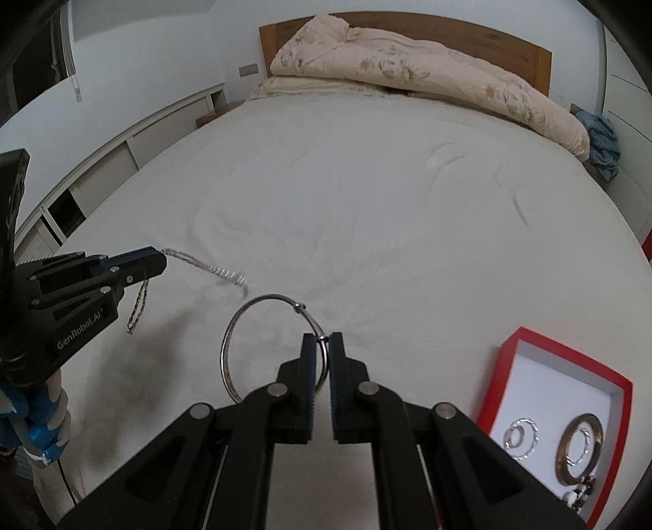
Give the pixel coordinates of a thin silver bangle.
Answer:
[245,322]

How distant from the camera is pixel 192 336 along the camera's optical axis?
0.231 m

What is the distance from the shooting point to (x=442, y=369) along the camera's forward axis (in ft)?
0.612

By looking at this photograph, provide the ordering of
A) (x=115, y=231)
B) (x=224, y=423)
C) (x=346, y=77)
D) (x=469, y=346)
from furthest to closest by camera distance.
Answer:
(x=346, y=77) → (x=115, y=231) → (x=469, y=346) → (x=224, y=423)

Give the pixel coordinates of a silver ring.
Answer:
(520, 438)

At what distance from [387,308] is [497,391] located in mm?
129

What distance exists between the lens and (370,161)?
43.1 centimetres

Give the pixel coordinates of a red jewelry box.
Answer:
(558, 351)

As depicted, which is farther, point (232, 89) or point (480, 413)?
point (232, 89)

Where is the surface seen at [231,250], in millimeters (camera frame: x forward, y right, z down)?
(307, -116, -31)

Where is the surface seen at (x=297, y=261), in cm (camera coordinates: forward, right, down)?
(28.3, -2.8, -1.5)

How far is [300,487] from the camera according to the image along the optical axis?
138 millimetres

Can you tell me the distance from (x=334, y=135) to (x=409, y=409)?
60.7cm

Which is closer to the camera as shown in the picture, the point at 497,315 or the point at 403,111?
the point at 497,315

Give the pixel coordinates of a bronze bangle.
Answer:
[581,449]

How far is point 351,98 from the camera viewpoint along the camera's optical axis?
863 mm

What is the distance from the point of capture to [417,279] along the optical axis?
0.251m

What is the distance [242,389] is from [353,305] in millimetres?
129

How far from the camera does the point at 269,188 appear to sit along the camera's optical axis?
1.302ft

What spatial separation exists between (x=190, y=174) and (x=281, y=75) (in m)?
0.974

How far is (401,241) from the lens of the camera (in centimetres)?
28.9
